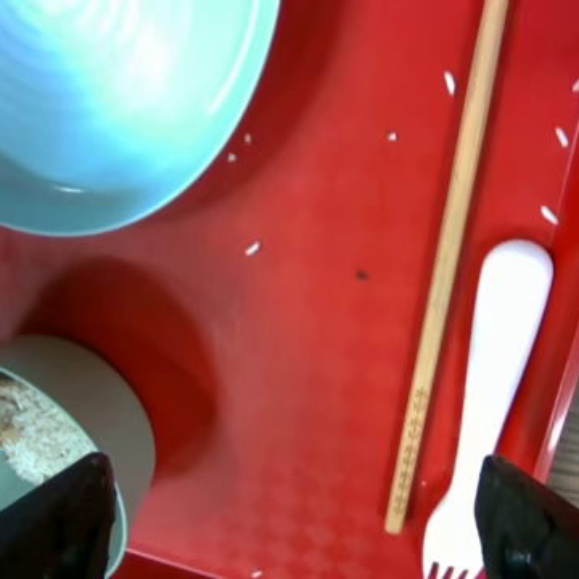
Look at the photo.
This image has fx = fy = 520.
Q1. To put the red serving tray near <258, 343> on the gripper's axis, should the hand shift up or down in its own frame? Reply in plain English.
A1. To aim directly at the red serving tray near <258, 343>, the end effector must shift, in its own frame, down.

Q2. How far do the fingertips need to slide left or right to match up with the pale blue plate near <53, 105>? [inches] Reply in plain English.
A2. My estimate is 3.6 inches to the left.

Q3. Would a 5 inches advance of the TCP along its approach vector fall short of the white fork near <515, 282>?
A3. no

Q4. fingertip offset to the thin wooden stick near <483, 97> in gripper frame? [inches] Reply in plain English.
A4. That's 2.2 inches to the right, 2.3 inches up and 3.7 inches forward.

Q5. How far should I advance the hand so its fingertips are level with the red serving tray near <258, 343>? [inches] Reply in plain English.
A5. I'd say 4.4 inches.

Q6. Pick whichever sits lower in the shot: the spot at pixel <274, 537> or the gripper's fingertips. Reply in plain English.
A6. In the shot, the spot at pixel <274, 537> appears lower than the gripper's fingertips.

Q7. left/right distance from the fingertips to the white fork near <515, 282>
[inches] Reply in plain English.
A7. Something like 2.8 inches to the right.

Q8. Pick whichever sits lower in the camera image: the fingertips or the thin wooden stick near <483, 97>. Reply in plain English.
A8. The fingertips are lower in the camera image.

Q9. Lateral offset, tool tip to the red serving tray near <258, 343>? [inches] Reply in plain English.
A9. 0.6 inches to the left, roughly.

